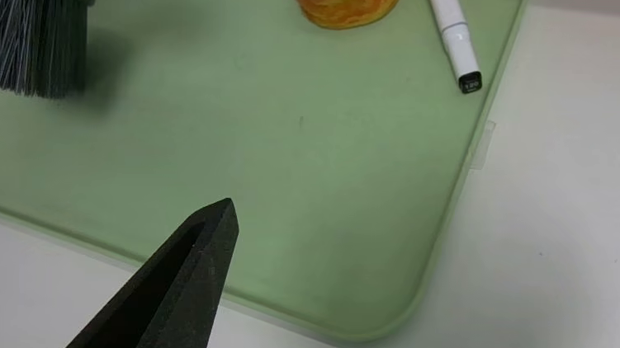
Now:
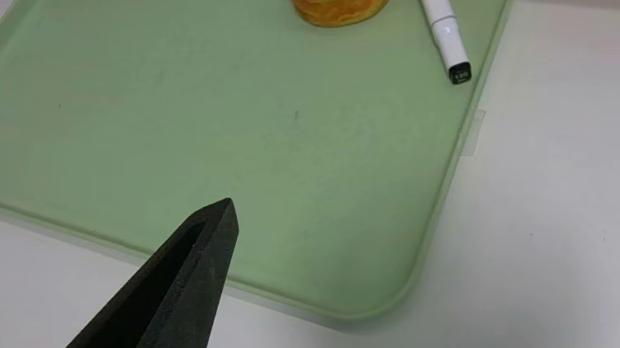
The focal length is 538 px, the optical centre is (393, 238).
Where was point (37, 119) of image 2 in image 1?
[36, 119]
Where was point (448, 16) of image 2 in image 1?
[459, 22]
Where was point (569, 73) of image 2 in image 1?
[583, 85]
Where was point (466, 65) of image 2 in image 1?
[477, 75]
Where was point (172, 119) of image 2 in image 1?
[174, 122]
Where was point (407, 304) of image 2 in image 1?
[412, 323]
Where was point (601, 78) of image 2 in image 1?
[616, 91]
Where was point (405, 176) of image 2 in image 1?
[412, 189]
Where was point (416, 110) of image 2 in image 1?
[424, 120]
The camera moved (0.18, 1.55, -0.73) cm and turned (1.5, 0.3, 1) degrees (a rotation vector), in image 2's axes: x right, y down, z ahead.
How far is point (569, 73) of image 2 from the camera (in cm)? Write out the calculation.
Same point in image 1: (583, 85)
Lens distortion: small
Without the rotation = (583, 85) rotated by (-1.5, -0.3, -1) degrees = (576, 97)
Shift in y = 97 - 73 = 24 px
Pixels from centre = 97 - 238 = -141 px
Depth = (focal length * move down - pixels from centre * move ahead) / shift = (538 * 1.55 - (-141) * (-0.73)) / 24 = (833.9 - 102.93) / 24 = 730.97 / 24 = 30.5 cm
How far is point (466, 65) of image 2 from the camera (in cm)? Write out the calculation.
Same point in image 1: (477, 75)
Lens distortion: small
Without the rotation = (477, 75) rotated by (-1.5, -0.3, -1) degrees = (471, 89)
Shift in y = 89 - 65 = 24 px
Pixels from centre = 89 - 238 = -149 px
Depth = (focal length * move down - pixels from centre * move ahead) / shift = (538 * 1.55 - (-149) * (-0.73)) / 24 = (833.9 - 108.77) / 24 = 725.13 / 24 = 30.2 cm
